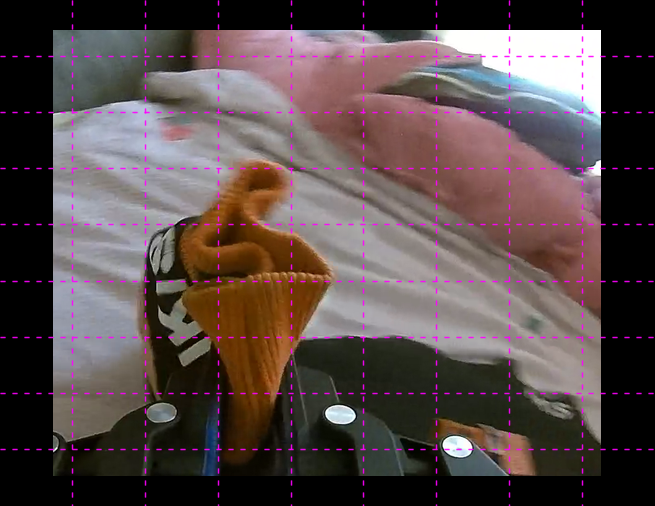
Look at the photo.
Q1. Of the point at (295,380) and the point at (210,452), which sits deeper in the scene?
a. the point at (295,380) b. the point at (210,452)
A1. a. the point at (295,380)

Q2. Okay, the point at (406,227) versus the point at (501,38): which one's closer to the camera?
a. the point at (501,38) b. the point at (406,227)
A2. b. the point at (406,227)

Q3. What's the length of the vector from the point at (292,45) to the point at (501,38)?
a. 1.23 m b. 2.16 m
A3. b. 2.16 m

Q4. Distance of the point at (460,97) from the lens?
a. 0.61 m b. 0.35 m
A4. a. 0.61 m

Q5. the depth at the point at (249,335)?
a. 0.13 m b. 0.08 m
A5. b. 0.08 m

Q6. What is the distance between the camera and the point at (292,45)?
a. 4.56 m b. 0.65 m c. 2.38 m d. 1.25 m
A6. b. 0.65 m

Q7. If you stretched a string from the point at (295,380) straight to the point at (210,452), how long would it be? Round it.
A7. 0.03 m

